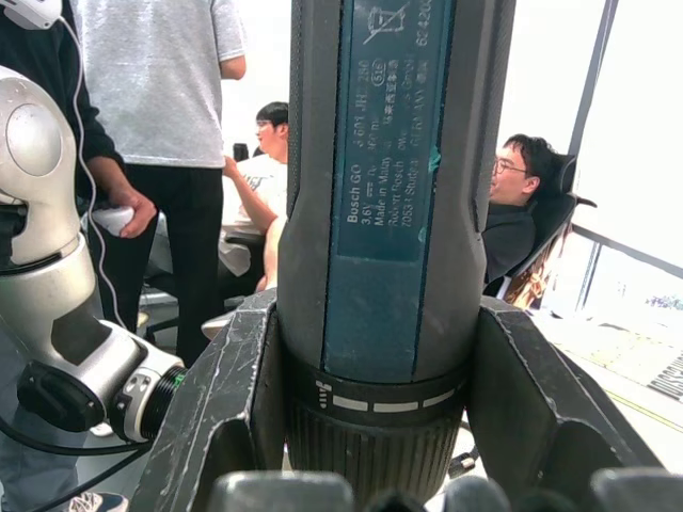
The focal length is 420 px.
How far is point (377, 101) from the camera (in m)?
0.061
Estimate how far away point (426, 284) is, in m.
0.066
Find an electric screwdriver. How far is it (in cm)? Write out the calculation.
Pixel: (382, 261)
Opposite edges: (279, 244), (484, 255)
Size in the image = √((484 − 279)² + (255 − 244)²) = 205 px
Physical size ≈ 3.5 cm
Depth = focal length × physical size / size in the image = 420 × 3.5 / 205 = 7.2 cm
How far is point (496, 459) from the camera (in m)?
0.072
